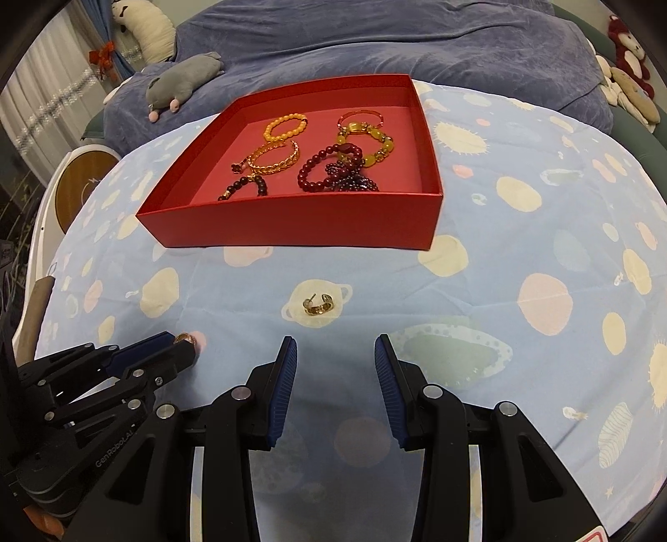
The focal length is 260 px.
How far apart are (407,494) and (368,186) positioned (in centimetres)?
20.6

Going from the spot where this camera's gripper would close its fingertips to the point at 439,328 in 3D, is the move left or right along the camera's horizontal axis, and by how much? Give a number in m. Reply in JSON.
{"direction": "right", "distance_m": 0.058}

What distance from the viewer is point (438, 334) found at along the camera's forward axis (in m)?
0.136

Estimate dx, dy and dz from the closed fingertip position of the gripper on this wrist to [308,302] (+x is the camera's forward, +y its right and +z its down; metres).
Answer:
(0.031, -0.018, -0.023)

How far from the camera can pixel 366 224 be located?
0.498ft

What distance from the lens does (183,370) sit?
0.151 metres

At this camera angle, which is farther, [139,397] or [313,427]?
[313,427]

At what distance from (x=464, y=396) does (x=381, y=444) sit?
0.050 meters

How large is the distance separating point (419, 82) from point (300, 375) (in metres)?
0.413

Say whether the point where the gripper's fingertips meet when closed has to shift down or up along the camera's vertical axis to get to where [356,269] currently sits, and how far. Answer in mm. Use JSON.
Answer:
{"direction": "up", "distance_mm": 43}

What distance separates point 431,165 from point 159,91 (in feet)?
3.849

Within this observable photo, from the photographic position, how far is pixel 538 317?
12.5 cm

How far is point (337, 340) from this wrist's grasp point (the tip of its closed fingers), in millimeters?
16

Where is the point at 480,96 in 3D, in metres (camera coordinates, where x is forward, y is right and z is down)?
(0.282, 0.230, -0.290)

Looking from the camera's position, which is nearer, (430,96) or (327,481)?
(327,481)

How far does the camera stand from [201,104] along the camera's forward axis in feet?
2.342

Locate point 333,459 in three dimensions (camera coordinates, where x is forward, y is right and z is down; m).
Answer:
(0.112, -0.001, 0.094)

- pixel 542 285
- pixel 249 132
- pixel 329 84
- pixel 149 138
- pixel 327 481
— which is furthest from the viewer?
pixel 149 138

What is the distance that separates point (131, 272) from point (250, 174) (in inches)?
6.54

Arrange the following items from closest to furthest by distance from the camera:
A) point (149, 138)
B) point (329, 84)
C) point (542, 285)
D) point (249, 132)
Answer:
point (542, 285), point (329, 84), point (249, 132), point (149, 138)

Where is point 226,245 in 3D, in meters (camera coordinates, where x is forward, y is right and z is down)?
(0.198, -0.089, -0.029)

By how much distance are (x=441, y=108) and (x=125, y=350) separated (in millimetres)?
398

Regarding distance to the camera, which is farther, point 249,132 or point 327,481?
point 249,132

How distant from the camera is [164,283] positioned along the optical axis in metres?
0.193

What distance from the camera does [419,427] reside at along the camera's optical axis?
65 mm

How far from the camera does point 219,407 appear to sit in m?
0.068

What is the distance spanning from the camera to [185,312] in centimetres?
17.4
